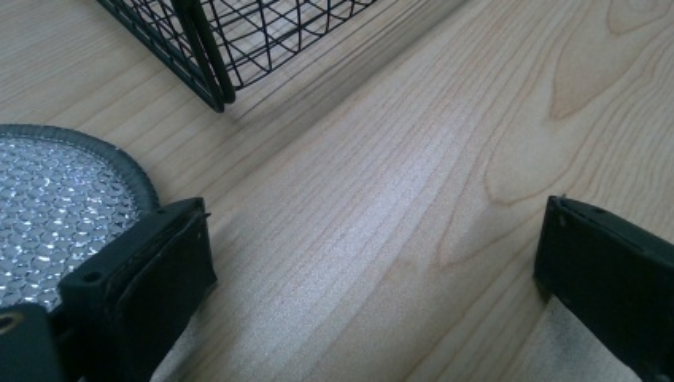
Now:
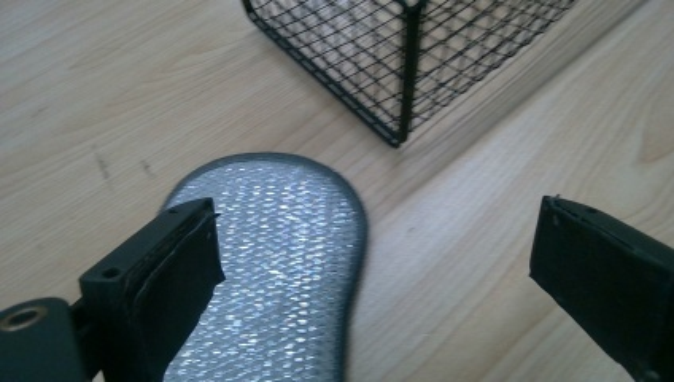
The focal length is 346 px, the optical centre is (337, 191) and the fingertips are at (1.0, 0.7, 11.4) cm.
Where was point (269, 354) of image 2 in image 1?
out of view
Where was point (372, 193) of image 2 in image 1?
[188, 181]
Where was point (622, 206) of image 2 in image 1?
[531, 177]
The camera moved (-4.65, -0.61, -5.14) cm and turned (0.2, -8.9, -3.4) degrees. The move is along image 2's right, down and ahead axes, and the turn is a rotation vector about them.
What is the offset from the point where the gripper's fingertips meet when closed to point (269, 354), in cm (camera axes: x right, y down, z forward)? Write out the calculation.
In image 1: out of view, so can't triangulate
Estimated depth ~ 12.6 cm
Right of the camera = (x - centre x) * depth / focal length = (269 - 337) * 12.6 / 346 = -2.5 cm
Down from the camera = (y - centre y) * depth / focal length = (354 - 191) * 12.6 / 346 = 5.9 cm
Offset = (right, down, depth) - fingertips = (-2.5, 5.9, 12.6) - (1.0, 0.7, 11.4) = (-3.5, 5.2, 1.2) cm
Between the fingers? no
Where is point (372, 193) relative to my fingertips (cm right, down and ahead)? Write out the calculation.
In image 1: (188, 181)
Lens distortion: small
Without the rotation = (188, 181) rotated by (-0.2, 8.9, 3.4) degrees = (249, 176)
Shift in x = 249 - 372 = -123 px
Pixels from centre = 249 - 337 = -88 px
Depth = (focal length * move right - pixels from centre * move ahead) / shift = (346 * (-4.65) - (-88) * (-5.14)) / (-123) = (-1608.9 - 452.32) / (-123) = -2061.22 / (-123) = 16.8 cm
Right of the camera = (x - centre x) * depth / focal length = (372 - 337) * 16.8 / 346 = 1.7 cm
Down from the camera = (y - centre y) * depth / focal length = (193 - 191) * 16.8 / 346 = 0.1 cm
Offset = (right, down, depth) - fingertips = (1.7, 0.1, 16.8) - (1.0, 0.7, 11.4) = (0.7, -0.6, 5.4) cm
Between the fingers? no
